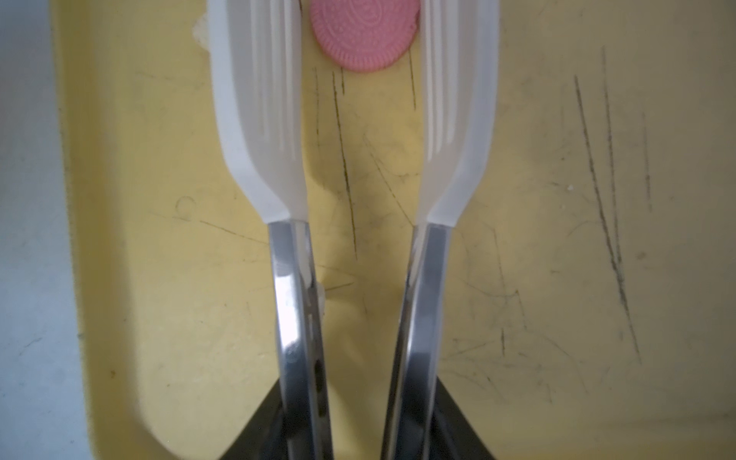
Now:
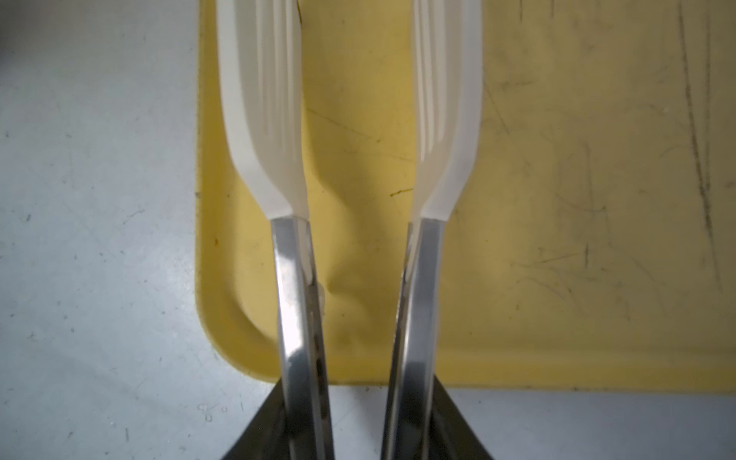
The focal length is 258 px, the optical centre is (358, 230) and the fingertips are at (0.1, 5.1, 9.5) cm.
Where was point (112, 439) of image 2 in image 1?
out of view
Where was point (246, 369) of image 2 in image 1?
out of view
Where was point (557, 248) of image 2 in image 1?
[472, 337]
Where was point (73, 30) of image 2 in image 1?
out of view
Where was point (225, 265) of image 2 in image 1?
[127, 392]
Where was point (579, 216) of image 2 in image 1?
[492, 303]
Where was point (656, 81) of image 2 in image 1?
[558, 159]
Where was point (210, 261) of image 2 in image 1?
[103, 390]
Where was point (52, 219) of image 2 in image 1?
out of view
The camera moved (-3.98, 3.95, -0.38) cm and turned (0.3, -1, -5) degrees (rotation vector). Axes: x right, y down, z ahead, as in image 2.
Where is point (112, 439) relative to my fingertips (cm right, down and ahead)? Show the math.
Same point in image 1: out of view, so can't triangulate
Depth by eye ~ 11.4 cm
Right of the camera ~ -10.9 cm
Down from the camera ~ 8.7 cm
From the fingertips = (right, down, depth) - fingertips = (-10.9, 8.7, 11.4) - (0.1, 5.1, 9.5) = (-11.0, 3.6, 1.9) cm
If I closed now, would that point be between the fingertips? no
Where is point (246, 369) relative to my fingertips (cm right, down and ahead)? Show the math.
Same point in image 1: out of view, so can't triangulate
Depth by eye ~ 10.5 cm
Right of the camera ~ -4.5 cm
Down from the camera ~ 5.3 cm
From the fingertips = (right, down, depth) - fingertips = (-4.5, 5.3, 10.5) - (0.1, 5.1, 9.5) = (-4.6, 0.2, 1.0) cm
If I closed now, would that point be between the fingertips? maybe
